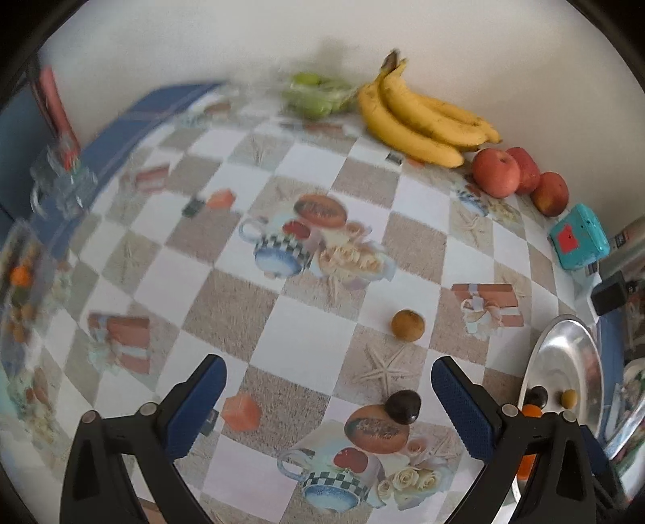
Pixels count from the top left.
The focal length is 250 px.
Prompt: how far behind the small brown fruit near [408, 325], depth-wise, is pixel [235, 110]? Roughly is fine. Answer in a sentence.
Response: Relative to the small brown fruit near [408, 325], pixel [235, 110] is further back by 13 centimeters.

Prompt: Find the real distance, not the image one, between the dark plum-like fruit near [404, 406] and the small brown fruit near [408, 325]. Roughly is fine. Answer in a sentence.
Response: As the crow flies, the dark plum-like fruit near [404, 406] to the small brown fruit near [408, 325] is 6 centimeters.

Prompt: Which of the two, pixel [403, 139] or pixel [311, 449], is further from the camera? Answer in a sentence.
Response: Given pixel [403, 139] and pixel [311, 449], the farther one from the lens is pixel [403, 139].

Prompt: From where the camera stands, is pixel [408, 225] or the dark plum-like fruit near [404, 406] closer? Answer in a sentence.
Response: Measured from the camera, the closer of pixel [408, 225] and the dark plum-like fruit near [404, 406] is the dark plum-like fruit near [404, 406].

